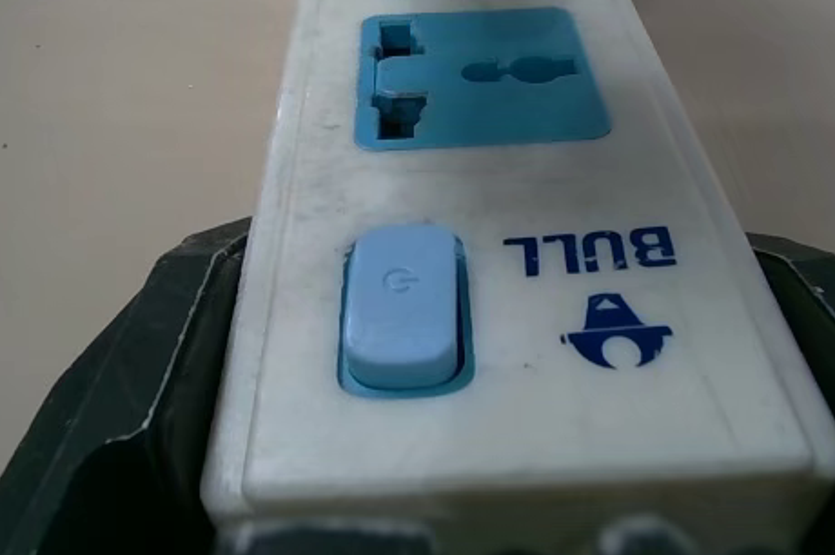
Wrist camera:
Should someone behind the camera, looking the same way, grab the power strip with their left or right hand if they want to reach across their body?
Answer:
left
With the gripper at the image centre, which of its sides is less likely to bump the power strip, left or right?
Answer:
left
